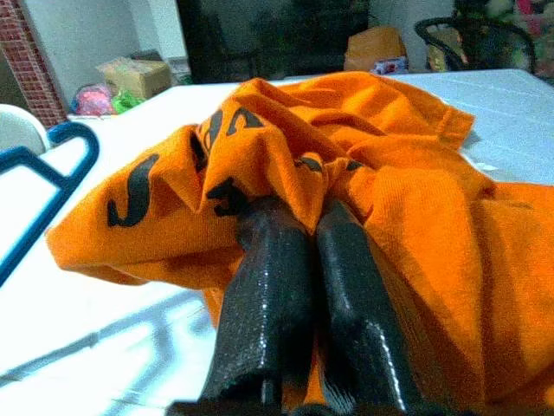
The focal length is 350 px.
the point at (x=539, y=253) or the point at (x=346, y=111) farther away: The point at (x=346, y=111).
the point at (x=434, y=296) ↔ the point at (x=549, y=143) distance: 42.4 centimeters.
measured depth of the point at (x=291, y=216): 8.5 centimeters.
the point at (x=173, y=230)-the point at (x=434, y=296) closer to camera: The point at (x=434, y=296).
